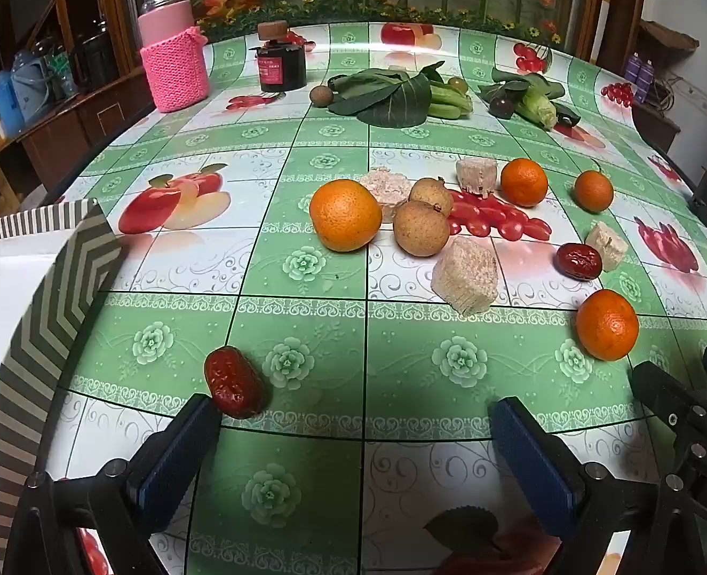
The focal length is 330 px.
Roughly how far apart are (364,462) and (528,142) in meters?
0.30

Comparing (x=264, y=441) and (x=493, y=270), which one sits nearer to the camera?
(x=264, y=441)

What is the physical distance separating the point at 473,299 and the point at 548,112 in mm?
291

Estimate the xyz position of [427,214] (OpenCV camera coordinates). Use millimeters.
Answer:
(33, -33, 142)

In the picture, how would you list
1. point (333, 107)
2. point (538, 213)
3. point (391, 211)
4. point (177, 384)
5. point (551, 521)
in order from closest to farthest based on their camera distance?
point (551, 521), point (177, 384), point (391, 211), point (538, 213), point (333, 107)

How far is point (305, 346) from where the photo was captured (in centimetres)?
12.8

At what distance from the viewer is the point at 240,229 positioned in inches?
6.79

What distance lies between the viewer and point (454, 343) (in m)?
0.13

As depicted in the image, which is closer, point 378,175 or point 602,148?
point 378,175

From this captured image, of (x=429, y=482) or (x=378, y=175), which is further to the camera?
(x=378, y=175)

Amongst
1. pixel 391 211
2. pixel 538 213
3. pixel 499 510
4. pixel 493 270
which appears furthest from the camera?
pixel 538 213

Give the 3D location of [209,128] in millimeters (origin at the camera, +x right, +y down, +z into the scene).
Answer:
(-139, -157, 273)

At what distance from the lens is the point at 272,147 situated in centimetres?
23.5

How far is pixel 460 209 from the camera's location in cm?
18.3

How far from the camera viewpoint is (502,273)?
15.3cm

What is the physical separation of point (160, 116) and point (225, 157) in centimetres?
21.1

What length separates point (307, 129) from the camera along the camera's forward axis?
0.828ft

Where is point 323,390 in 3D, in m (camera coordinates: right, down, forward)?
(-0.011, 0.037, 0.116)

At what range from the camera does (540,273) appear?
0.15m

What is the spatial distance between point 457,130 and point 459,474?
0.27 metres

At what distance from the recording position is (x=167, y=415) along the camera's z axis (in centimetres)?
10.6

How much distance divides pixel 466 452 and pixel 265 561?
78 millimetres

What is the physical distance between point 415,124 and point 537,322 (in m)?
0.20
